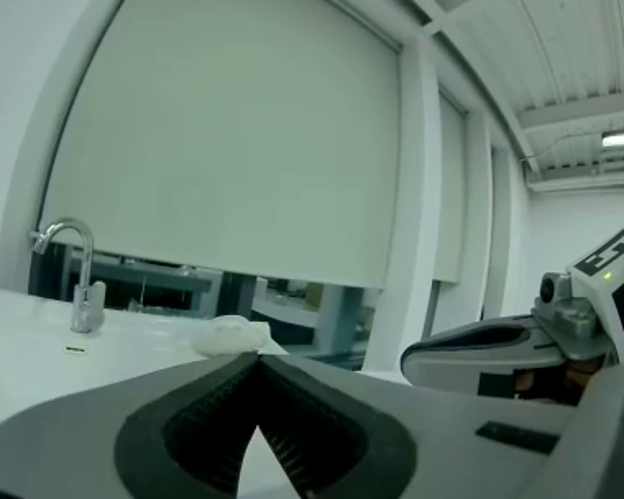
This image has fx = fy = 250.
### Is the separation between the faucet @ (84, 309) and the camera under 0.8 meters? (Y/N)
Y

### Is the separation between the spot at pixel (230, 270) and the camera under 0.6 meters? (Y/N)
N

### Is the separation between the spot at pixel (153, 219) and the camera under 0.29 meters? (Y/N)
N

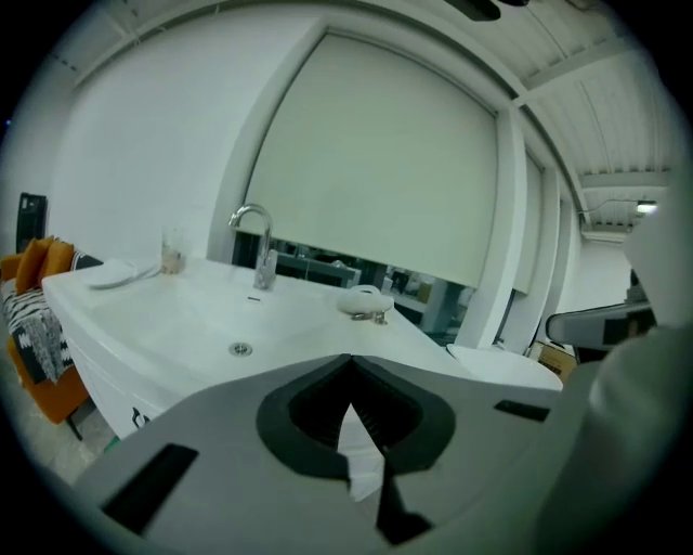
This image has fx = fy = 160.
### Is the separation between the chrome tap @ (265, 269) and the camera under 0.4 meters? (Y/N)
N

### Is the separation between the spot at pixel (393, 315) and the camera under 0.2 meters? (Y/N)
N

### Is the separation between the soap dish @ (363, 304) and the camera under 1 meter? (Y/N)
Y

